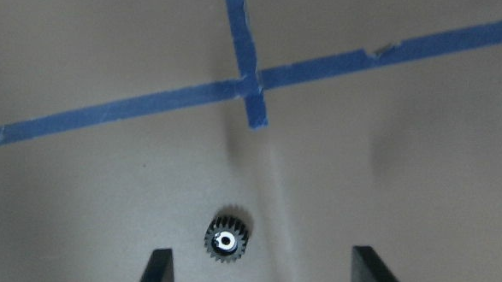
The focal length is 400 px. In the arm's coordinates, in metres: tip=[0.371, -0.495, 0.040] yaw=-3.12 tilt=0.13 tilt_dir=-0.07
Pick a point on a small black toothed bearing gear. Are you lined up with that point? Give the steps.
Small black toothed bearing gear: pixel (227, 234)
Going straight down, the gripper lands at: (266, 224)
Gap right in the image ≈ -0.019 m
Gap up in the image ≈ -0.004 m
Image right, in the arm's axes = (cos(yaw), sin(yaw)) = (cos(-3.12), sin(-3.12)) = (-1.000, -0.022)
Image up, in the arm's axes = (-sin(yaw), cos(yaw)) = (0.022, -1.000)
Move = gap right · image right + gap up · image up = -0.019 · (-1.000, -0.022) + (-0.004) · (0.022, -1.000) = (0.019, 0.004) m
Target = tip + move = (0.371, -0.495) + (0.019, 0.004) = (0.390, -0.491) m
Distance to move = √(0.019² + 0.004²) = 0.019 m
Lined up (within 0.02 m)? 0.019 < 0.02, so yes
